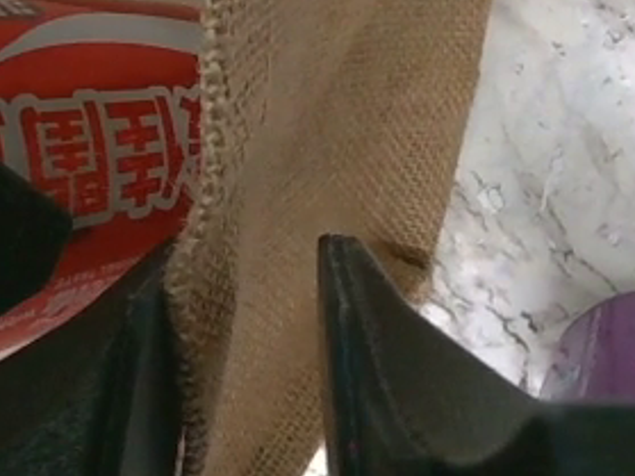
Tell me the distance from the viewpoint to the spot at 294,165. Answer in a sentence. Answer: It's about 0.163 metres away.
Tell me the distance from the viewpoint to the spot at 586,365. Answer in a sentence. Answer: It's about 0.215 metres away.
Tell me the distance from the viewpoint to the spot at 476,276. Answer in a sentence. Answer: It's about 0.266 metres away.
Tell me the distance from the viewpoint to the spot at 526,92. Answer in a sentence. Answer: It's about 0.244 metres away.
